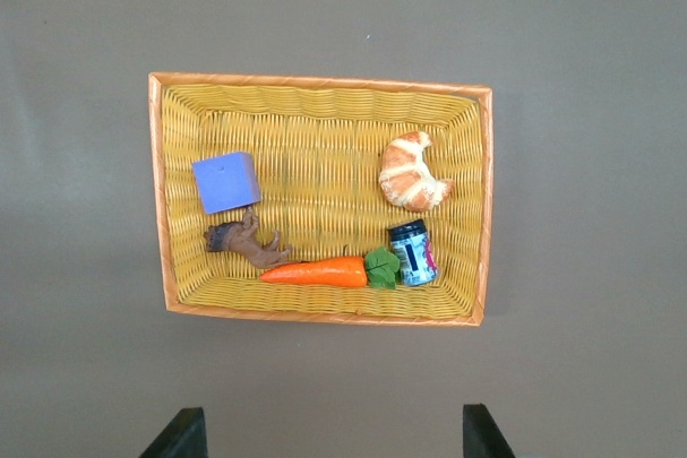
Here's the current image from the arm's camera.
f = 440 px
How much reach is still needed along the approach axis to get level with the carrot (inches)? Reply in plain English.
=> I'd say 15.7 inches.
How much reach is still needed along the approach axis to get level with the purple cube (inches)? Reply in plain English.
=> I'd say 14.3 inches.
How much reach is still needed along the approach axis to get level with the croissant (inches)? Reply in plain English.
=> I'd say 14.9 inches.
